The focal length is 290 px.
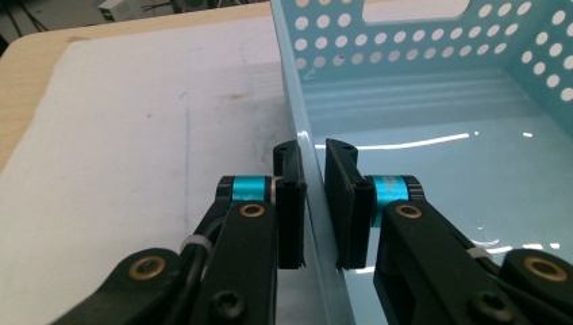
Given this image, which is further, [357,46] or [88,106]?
[88,106]

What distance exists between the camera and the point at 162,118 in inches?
9.43

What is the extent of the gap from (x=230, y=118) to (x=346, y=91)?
94 mm

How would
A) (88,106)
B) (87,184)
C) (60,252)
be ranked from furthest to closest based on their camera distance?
(88,106) → (87,184) → (60,252)

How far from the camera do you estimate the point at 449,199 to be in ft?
0.573

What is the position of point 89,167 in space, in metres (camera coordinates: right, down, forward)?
(-0.144, 0.003, 0.214)

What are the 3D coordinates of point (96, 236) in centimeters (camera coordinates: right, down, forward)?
(-11.8, 4.6, 18.1)

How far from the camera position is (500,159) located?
0.190 metres

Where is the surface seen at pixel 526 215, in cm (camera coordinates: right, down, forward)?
(13.6, 3.0, 16.5)

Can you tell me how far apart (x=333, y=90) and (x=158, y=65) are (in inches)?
6.78

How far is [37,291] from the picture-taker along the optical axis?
16.3 cm

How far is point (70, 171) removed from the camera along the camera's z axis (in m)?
0.212

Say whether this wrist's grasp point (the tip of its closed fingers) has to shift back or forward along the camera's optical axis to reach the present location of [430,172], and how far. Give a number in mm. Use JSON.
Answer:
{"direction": "forward", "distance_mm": 71}

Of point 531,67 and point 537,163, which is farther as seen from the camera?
point 531,67

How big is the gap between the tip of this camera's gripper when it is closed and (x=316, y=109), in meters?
0.114

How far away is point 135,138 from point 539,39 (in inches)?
12.37

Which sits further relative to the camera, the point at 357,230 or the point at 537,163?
the point at 537,163

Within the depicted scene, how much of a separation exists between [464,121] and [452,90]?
0.034 metres

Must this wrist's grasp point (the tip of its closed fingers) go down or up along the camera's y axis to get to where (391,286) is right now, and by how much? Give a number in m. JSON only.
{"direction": "down", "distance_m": 0.023}

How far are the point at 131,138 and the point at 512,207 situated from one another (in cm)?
26.3

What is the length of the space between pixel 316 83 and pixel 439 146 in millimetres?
102

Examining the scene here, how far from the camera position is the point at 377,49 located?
0.737 feet

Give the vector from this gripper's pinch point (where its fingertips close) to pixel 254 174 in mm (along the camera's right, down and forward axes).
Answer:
(-32, 0, 90)

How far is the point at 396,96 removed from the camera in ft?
0.737

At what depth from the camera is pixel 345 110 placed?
0.214 metres

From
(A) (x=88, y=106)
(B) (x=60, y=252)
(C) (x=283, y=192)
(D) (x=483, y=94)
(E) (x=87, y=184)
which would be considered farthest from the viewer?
(A) (x=88, y=106)

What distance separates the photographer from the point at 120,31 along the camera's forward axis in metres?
0.324
